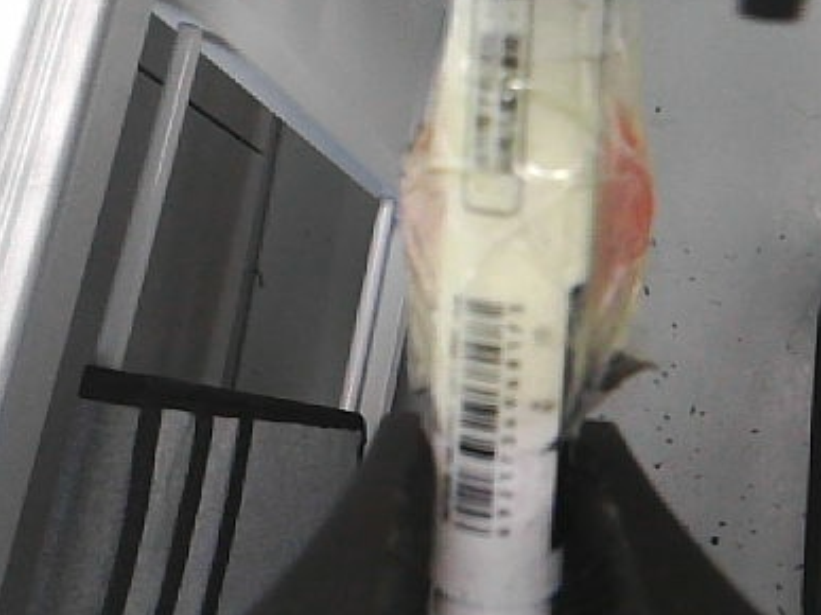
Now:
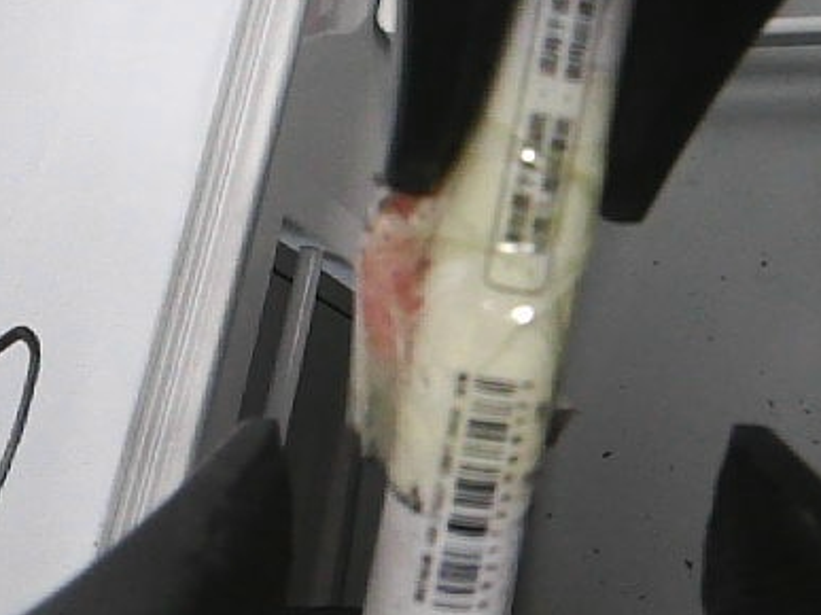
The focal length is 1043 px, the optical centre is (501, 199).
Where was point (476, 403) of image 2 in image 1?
moved
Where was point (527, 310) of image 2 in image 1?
moved
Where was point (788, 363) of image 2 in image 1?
[672, 206]
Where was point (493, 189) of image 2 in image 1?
moved
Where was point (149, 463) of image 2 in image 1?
[6, 200]
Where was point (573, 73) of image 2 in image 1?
moved
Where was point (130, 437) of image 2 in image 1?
out of view
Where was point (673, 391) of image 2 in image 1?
hidden
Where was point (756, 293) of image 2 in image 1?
[647, 138]
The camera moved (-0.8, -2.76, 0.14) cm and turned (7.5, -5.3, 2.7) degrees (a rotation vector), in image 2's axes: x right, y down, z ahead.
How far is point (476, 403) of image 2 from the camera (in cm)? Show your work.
In image 1: it moved, so can't triangulate
Depth by eye ≈ 9.8 cm
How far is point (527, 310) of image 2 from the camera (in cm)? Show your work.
In image 1: it moved, so can't triangulate
Depth by eye ≈ 9.6 cm
